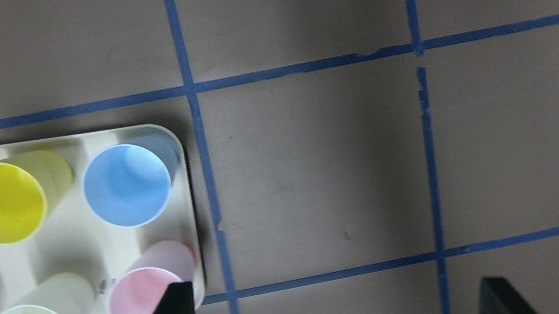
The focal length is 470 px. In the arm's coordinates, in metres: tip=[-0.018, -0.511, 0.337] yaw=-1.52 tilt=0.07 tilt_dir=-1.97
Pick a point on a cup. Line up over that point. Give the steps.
Cup: pixel (166, 263)
Going straight down, the gripper lands at: (291, 129)
Error right in the image ≈ -0.126 m
Error up in the image ≈ -0.117 m
Image right, in the arm's axes = (cos(yaw), sin(yaw)) = (cos(-1.52), sin(-1.52)) = (0.051, -0.999)
Image up, in the arm's axes = (-sin(yaw), cos(yaw)) = (0.999, 0.051)
Move = error right · image right + error up · image up = -0.126 · (0.051, -0.999) + (-0.117) · (0.999, 0.051) = (-0.123, 0.120) m
Target = tip + move = (-0.018, -0.511) + (-0.123, 0.120) = (-0.141, -0.391) m
Distance to move = √((-0.123)² + 0.120²) = 0.172 m
Lined up before moving (within 0.02 m)? 0.172 ≥ 0.02, so no
